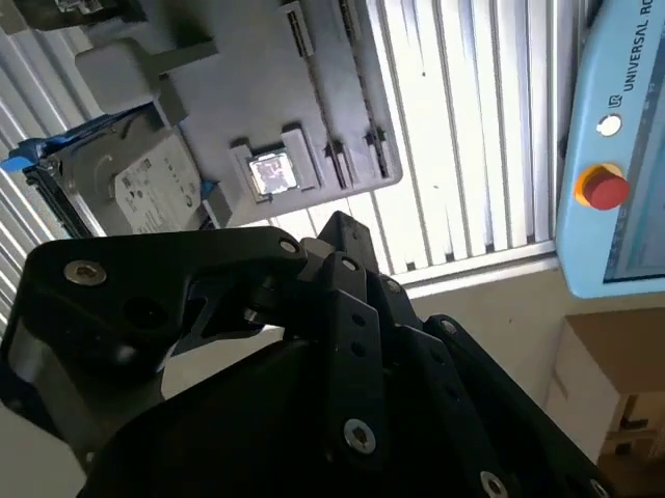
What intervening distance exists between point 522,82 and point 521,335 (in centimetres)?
125.4

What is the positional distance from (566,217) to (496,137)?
0.306 feet

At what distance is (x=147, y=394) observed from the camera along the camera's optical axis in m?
0.07

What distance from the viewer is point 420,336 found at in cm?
9.6

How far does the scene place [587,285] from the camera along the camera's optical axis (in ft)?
1.28

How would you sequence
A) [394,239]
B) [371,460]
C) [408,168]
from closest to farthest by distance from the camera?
[371,460] < [408,168] < [394,239]

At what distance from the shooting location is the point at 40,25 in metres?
0.21

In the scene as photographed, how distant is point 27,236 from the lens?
0.41 m

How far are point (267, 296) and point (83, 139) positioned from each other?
0.630 ft

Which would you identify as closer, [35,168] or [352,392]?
[352,392]

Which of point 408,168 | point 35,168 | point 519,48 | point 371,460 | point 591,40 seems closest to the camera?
point 371,460

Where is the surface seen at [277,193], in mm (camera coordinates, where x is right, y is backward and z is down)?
(-48, -368, -49)

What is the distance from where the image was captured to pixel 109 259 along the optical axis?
0.253 feet

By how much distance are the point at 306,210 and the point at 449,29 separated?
19.0 centimetres

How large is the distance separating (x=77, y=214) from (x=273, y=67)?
7.13 inches

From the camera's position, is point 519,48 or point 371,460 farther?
point 519,48

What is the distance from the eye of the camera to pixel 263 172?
351 millimetres

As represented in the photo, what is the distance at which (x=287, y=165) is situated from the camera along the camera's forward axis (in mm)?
348

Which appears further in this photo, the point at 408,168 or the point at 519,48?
the point at 408,168

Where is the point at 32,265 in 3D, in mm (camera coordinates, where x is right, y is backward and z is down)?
(-50, -68, 3)

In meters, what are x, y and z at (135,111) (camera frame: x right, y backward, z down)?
(-0.138, -0.286, -0.096)

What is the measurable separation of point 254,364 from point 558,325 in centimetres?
153.1

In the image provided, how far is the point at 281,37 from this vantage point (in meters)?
0.31
